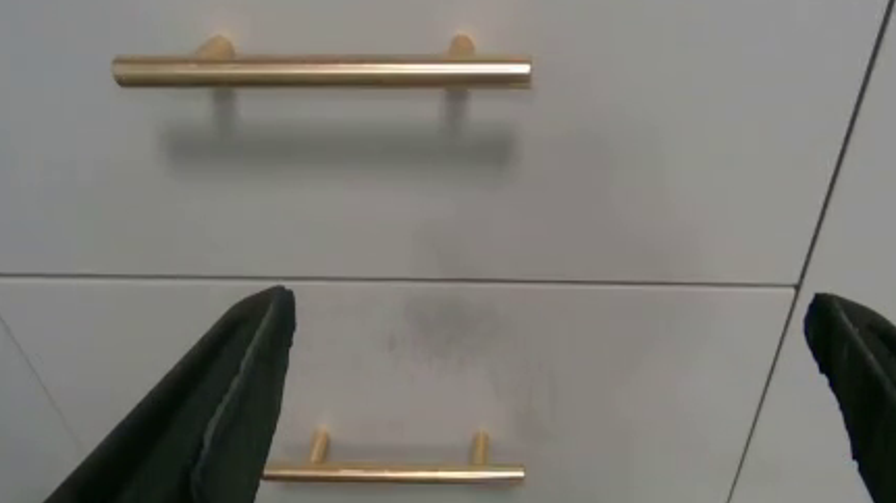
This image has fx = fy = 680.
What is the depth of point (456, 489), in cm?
47.9
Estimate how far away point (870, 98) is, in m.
0.296
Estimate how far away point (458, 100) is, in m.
0.289
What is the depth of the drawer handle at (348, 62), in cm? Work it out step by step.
True size ≈ 15.0 cm
Edges: (113, 62), (531, 62)
Apparent size = 531 − 113 = 418 px
Distance from the camera = focal length × true size / apparent size = 680 × 15.0 / 418 = 24.4 cm
